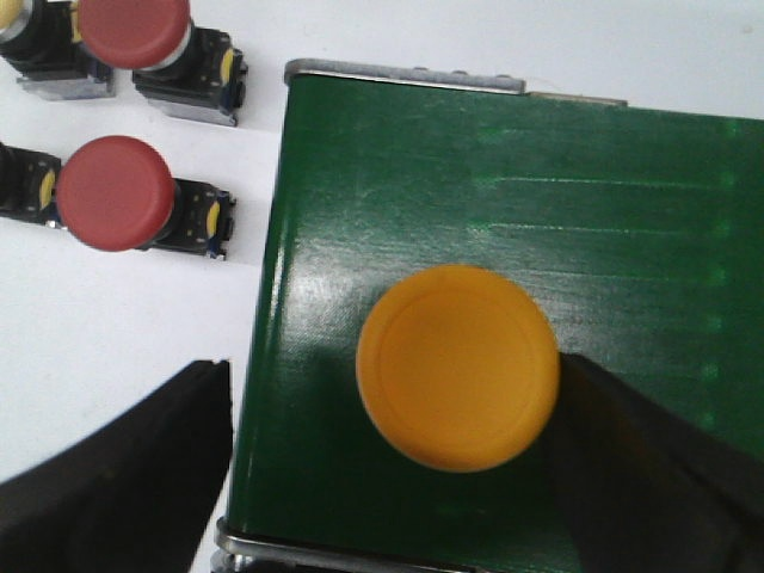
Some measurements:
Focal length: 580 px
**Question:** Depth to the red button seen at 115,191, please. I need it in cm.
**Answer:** 18.9

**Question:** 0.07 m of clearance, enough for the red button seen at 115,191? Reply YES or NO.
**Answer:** YES

